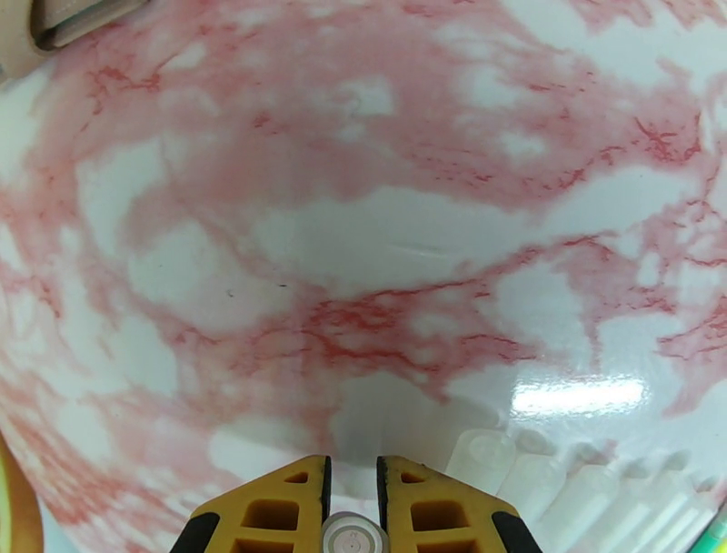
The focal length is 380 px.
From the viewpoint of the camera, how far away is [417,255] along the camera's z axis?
7.7 centimetres

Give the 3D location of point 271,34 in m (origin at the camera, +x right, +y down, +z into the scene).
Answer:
(-0.018, -0.052, 0.068)

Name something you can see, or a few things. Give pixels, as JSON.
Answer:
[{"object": "clear cap", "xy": [353, 539]}]

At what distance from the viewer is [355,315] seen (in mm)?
83

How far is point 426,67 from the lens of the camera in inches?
2.57

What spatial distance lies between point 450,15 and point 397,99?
0.073 feet

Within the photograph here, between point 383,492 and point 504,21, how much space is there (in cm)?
10.1

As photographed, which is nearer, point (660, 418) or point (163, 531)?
point (660, 418)

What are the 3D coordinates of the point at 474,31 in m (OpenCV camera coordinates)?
(0.024, -0.049, 0.061)

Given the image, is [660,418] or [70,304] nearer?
[660,418]

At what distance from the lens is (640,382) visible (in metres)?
0.076

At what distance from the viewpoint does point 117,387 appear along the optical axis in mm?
106

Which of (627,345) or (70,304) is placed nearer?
(627,345)

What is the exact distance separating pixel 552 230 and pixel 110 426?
154 millimetres

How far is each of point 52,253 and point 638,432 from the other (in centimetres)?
19.0

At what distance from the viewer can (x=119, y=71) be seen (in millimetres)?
75

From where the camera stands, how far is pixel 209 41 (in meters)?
0.070

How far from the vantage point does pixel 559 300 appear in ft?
0.243
